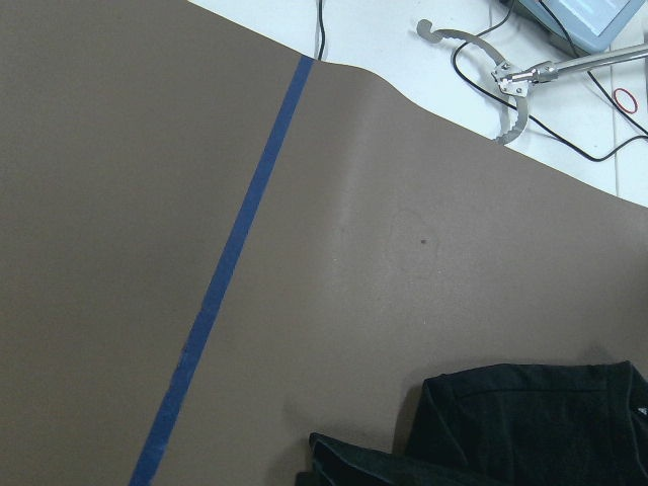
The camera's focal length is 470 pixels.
distance from camera to the surface at x=374, y=329? I need it in centimeters. Just the number. Answer: 29.3
depth of the surface at x=473, y=63
I need it in centimeters. Just the number. Answer: 58.7
Which is farther from the spot the photo was taken from, the surface at x=61, y=458 or the surface at x=476, y=464? Answer: surface at x=476, y=464
Is it the case that the surface at x=375, y=437 is closer to the camera than the surface at x=157, y=19? Answer: Yes.
Tell me how far into the scene the surface at x=323, y=245 sits, measured from the camera. I need it in centimeters. Just the number. Answer: 30.4
